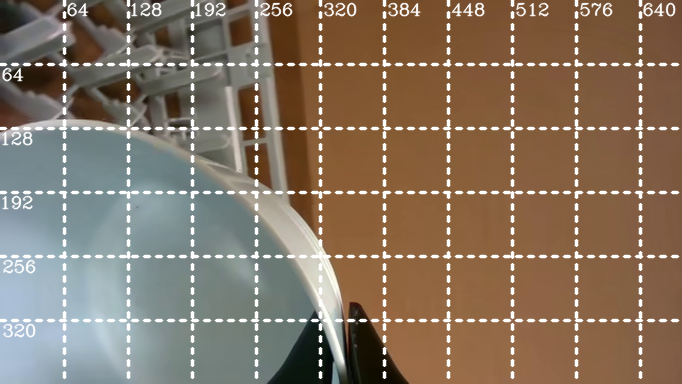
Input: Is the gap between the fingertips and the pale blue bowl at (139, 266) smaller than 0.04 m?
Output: no
